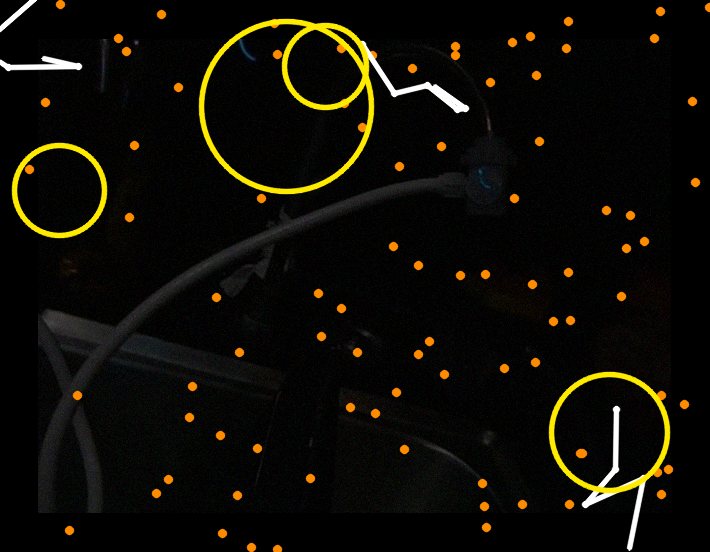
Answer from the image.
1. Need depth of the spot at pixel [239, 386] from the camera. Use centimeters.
48.8
